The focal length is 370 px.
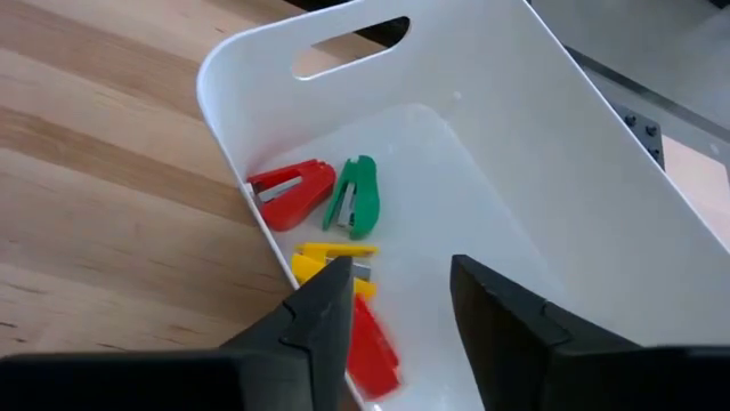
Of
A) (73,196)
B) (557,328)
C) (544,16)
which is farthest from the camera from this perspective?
(544,16)

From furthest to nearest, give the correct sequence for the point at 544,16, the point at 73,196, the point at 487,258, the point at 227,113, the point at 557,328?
the point at 544,16 > the point at 487,258 > the point at 73,196 > the point at 227,113 > the point at 557,328

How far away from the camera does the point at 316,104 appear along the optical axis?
0.563 feet

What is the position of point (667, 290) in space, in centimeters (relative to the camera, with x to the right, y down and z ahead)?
(12.6, 3.6, 15.6)

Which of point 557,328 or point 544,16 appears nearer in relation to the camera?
point 557,328

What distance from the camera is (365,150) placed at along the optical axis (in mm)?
205

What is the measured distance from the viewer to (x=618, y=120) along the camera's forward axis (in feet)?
0.477

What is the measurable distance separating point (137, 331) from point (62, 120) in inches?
3.96

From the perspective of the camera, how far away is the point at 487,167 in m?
0.215

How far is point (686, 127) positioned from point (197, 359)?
2.484 meters

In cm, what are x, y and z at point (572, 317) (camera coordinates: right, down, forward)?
(3.7, 2.1, 6.8)

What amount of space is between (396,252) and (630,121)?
198mm

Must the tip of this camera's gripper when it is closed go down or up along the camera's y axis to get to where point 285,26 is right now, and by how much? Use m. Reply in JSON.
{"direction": "up", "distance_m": 0.077}

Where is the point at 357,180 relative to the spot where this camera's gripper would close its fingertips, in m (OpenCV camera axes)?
(-0.018, -0.030, 0.070)

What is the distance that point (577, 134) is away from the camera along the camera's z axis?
0.530ft

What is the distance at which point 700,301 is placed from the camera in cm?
14.7

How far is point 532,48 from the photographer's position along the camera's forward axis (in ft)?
0.528

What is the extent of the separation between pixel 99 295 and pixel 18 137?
77 millimetres

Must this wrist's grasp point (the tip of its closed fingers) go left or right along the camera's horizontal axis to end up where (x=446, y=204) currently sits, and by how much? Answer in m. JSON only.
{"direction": "right", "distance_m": 0.031}

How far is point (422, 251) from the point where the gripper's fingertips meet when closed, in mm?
91

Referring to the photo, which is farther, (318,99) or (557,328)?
(318,99)

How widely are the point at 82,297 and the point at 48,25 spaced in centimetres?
13.1

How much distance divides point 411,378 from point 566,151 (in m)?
0.131

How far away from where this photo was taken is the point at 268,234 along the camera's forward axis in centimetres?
12.2

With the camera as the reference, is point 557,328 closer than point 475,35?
Yes

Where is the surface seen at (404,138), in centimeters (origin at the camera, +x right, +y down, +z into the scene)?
(1.8, -3.8, 21.3)

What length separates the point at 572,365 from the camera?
53mm
